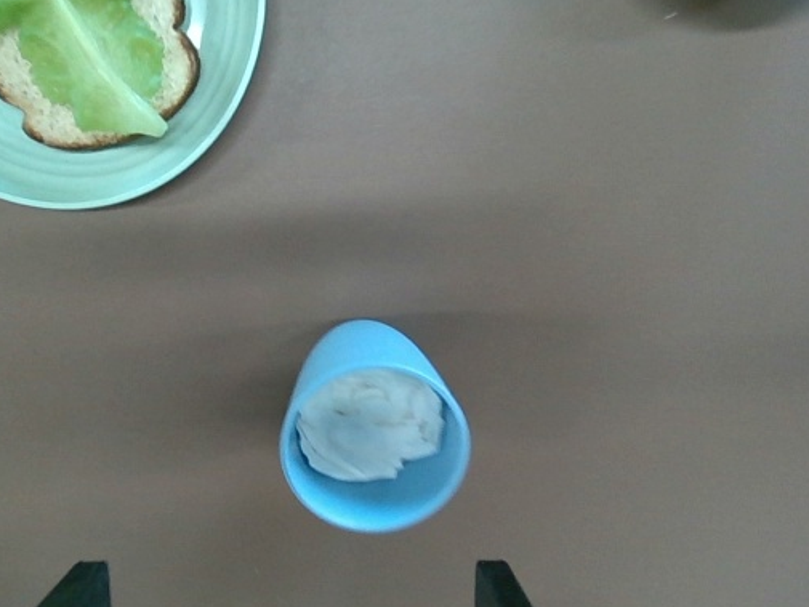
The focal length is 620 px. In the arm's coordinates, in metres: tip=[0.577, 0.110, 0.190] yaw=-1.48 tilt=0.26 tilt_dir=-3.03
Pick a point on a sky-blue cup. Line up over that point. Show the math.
Sky-blue cup: pixel (358, 345)
Where the gripper would land: (309, 380)
Error right in the image: about 0.023 m
Error up in the image: about 0.013 m
Image right, in the arm's axes = (cos(yaw), sin(yaw)) = (cos(-1.48), sin(-1.48)) = (0.091, -0.996)
Image up, in the arm's axes = (-sin(yaw), cos(yaw)) = (0.996, 0.091)
Move = error right * image right + error up * image up = 0.023 * (0.091, -0.996) + 0.013 * (0.996, 0.091) = (0.015, -0.022) m
Target = tip + move = (0.577, 0.110) + (0.015, -0.022) = (0.592, 0.088) m
Length of the move = sqrt(0.015^2 + (-0.022)^2) = 0.027 m
Lined up before the move (within 0.02 m)? 0.027 >= 0.02, so no
